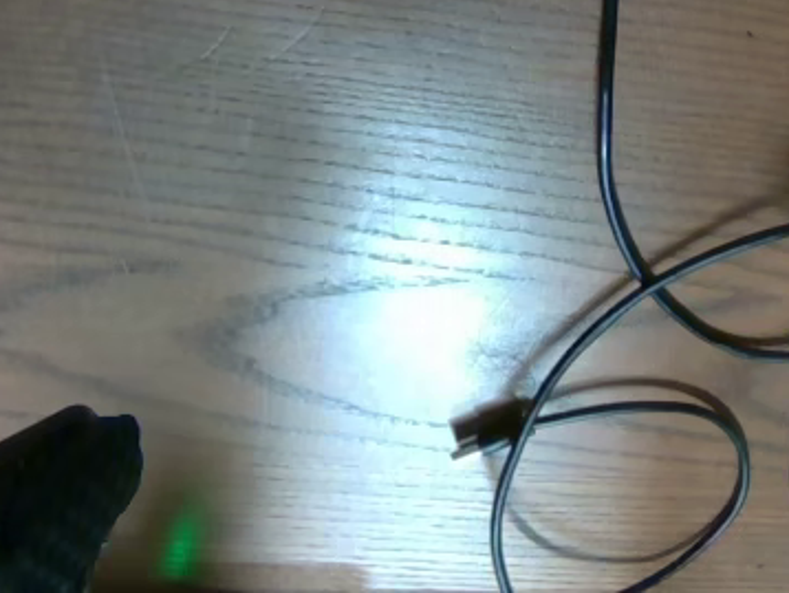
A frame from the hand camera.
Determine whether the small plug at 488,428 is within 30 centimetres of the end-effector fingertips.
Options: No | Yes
Yes
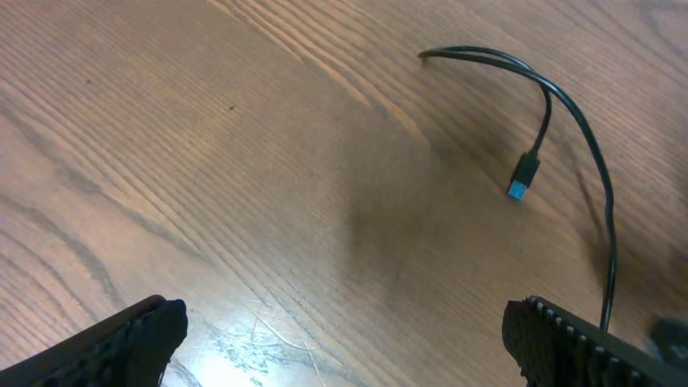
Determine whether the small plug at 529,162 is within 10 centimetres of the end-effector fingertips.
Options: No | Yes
No
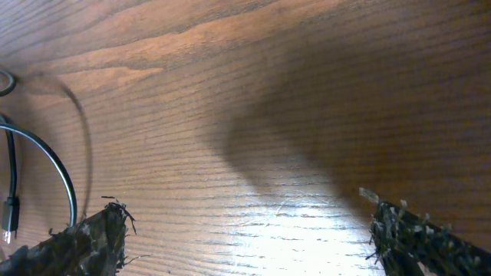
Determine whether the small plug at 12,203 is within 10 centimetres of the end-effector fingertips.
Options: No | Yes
No
